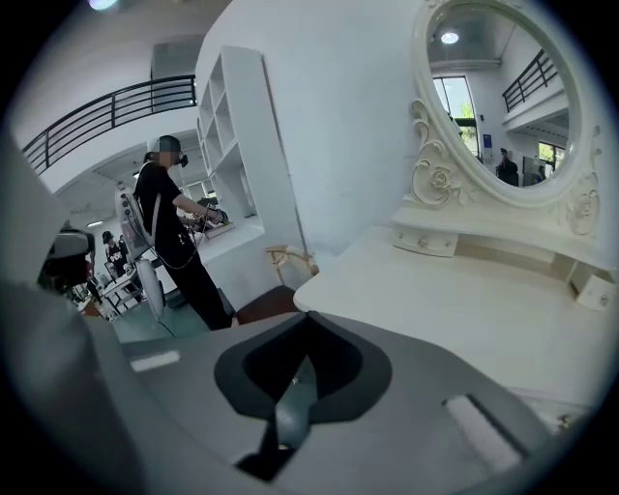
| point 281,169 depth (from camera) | 800 millimeters |
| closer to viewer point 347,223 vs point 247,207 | Point 347,223 |
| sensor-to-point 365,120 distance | 424 millimeters |
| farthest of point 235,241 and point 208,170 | Point 208,170 |
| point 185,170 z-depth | 2713 millimeters |
